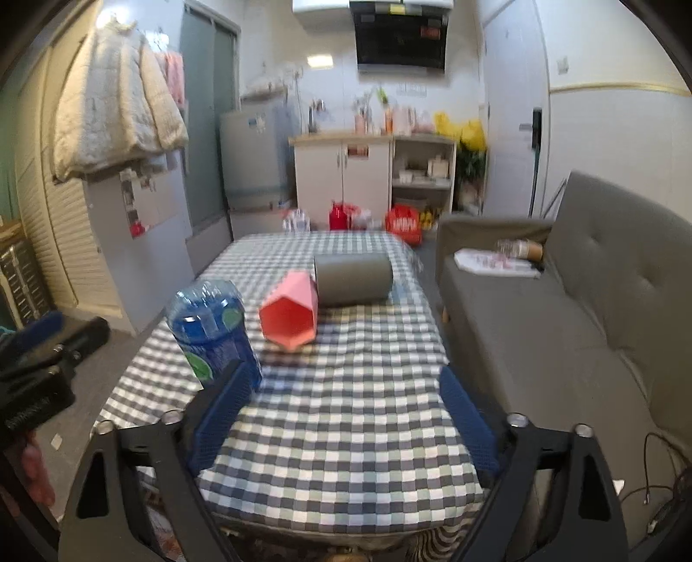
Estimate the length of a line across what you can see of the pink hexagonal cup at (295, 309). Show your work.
Physical span ≈ 6.5 cm
Edges: (259, 308), (317, 311)
Apparent span = √((317 - 259)² + (311 - 308)²) = 58 px
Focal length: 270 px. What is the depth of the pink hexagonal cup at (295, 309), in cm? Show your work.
Depth = focal length × physical span / apparent span = 270 × 6.5 / 58 = 30.3 cm
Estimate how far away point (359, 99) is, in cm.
184.4
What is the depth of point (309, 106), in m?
1.900
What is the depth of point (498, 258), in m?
0.976
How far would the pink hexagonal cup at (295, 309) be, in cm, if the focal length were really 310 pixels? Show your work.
Depth = focal length × physical span / apparent span = 310 × 6.5 / 58 = 34.7 cm
